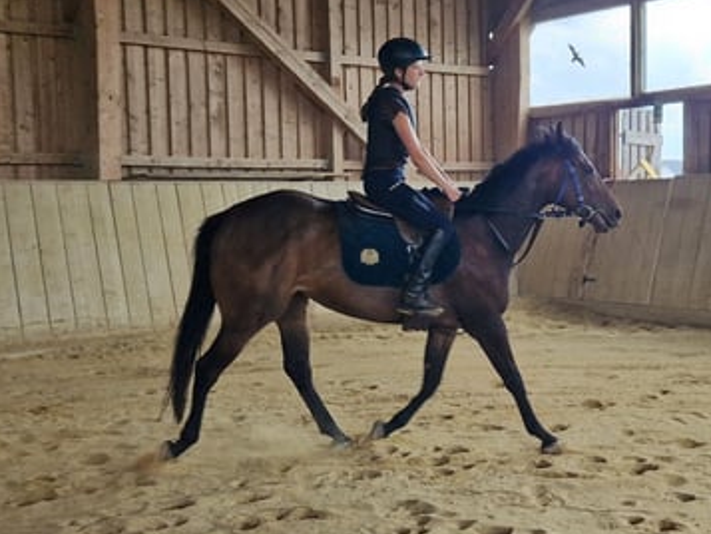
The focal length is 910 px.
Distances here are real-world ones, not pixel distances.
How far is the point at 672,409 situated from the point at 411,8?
9.72 metres

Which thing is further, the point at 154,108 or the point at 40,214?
the point at 154,108

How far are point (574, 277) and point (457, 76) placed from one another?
4696 mm

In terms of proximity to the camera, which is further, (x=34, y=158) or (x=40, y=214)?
(x=34, y=158)

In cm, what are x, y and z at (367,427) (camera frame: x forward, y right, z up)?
(575, 9, -100)

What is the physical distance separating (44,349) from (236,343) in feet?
14.2

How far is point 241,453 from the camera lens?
17.1 feet

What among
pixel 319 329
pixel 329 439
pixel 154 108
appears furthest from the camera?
pixel 154 108

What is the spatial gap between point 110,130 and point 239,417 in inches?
249

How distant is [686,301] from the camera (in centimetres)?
959

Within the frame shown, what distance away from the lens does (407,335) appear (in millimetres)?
9384

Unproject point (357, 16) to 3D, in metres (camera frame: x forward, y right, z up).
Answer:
(13.52, 0.07, 3.68)

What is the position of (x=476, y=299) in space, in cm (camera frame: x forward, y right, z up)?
(521, 71, -19)

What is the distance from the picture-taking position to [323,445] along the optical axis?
5.30 meters

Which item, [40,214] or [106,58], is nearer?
[40,214]

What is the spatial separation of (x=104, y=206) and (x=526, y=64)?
24.8ft

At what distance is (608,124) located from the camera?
13.3 m

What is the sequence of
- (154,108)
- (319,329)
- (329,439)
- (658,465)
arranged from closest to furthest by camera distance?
(658,465) < (329,439) < (319,329) < (154,108)

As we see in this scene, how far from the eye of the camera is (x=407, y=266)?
16.8 feet

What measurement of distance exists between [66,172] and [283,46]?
3.25m

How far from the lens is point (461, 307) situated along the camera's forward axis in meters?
5.23

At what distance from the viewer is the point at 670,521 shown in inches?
142

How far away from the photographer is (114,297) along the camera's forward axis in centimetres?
938
